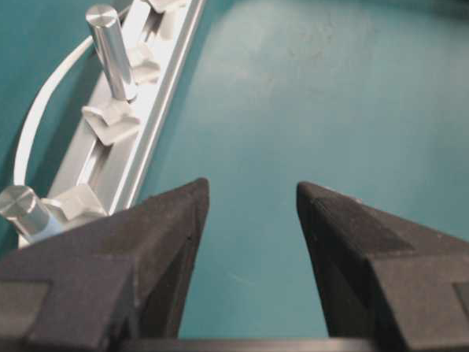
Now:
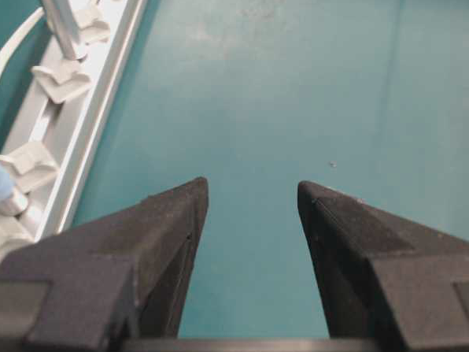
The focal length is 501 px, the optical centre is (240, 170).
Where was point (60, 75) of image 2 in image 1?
[109, 117]
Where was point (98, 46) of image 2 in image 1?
[148, 87]
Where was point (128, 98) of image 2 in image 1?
[173, 137]
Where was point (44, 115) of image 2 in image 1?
[91, 157]
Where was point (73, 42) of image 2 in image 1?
[124, 81]
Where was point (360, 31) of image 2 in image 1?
[409, 76]
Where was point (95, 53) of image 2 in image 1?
[145, 94]
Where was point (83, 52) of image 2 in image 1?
[132, 92]
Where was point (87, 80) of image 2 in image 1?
[137, 123]
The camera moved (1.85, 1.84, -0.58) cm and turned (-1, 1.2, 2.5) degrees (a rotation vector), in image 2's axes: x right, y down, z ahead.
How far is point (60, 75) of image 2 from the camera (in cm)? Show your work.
Match in image 1: (109, 117)
Lens distortion: small
Without the rotation = (109, 117) rotated by (1, -1.2, -2.5) degrees = (95, 114)
Shift in y = 114 - 75 = 39 px
Pixels from centre = 114 - 170 = -56 px
Depth = (focal length · move down - pixels from centre · move ahead) / shift = (501 · 1.84 - (-56) · (-0.58)) / 39 = (921.84 - 32.48) / 39 = 889.36 / 39 = 22.8 cm
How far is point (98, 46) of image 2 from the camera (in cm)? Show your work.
Match in image 1: (148, 87)
Lens distortion: small
Without the rotation = (148, 87) rotated by (1, -1.2, -2.5) degrees = (133, 82)
Shift in y = 82 - 46 = 36 px
Pixels from centre = 82 - 170 = -88 px
Depth = (focal length · move down - pixels from centre · move ahead) / shift = (501 · 1.84 - (-88) · (-0.58)) / 36 = (921.84 - 51.04) / 36 = 870.8 / 36 = 24.2 cm
